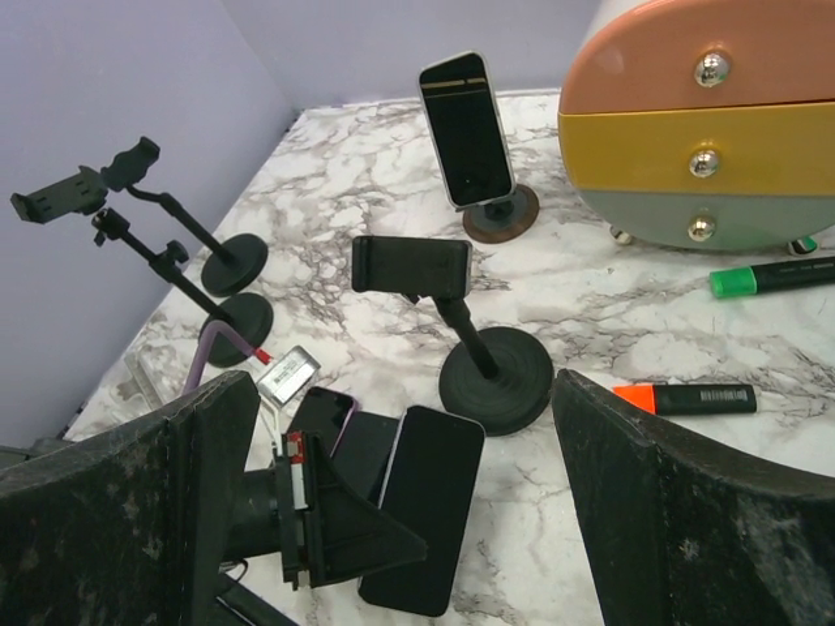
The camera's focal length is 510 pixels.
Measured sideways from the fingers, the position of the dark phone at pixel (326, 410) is 4 inches left.
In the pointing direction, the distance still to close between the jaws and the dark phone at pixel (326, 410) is 8 inches.
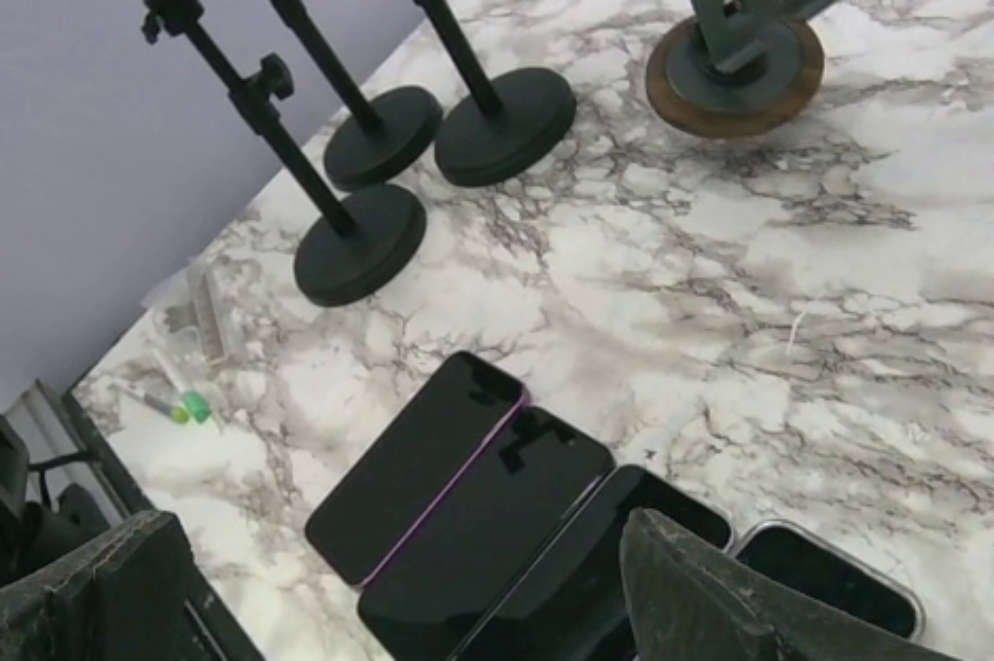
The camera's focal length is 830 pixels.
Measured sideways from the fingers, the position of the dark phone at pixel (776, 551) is 6 inches right.
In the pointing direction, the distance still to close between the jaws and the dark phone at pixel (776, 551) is 4 inches.
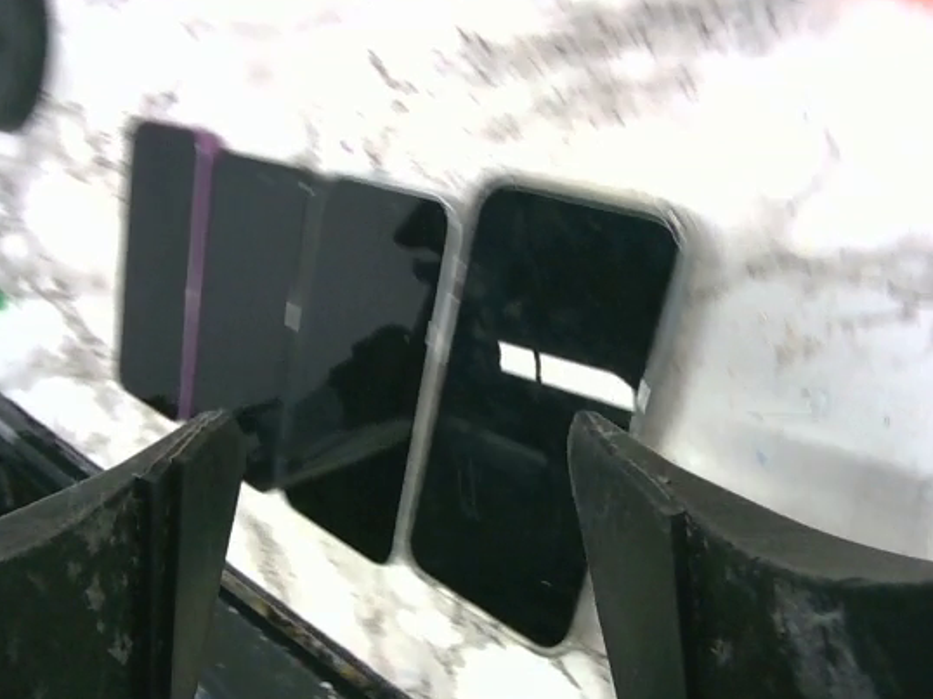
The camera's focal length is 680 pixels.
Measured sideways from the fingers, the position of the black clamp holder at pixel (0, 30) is 10 inches left.
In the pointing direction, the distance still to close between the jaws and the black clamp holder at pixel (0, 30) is 13 inches.
